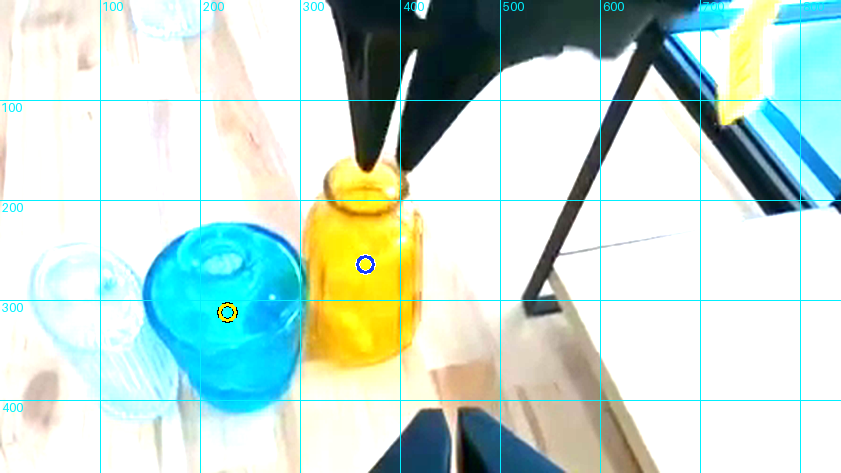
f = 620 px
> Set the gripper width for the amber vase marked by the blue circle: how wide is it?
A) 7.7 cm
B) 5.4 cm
B
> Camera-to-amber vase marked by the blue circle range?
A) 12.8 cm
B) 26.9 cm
B
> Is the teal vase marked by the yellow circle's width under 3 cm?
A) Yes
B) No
B
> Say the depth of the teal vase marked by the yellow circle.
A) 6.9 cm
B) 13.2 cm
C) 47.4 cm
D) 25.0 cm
D
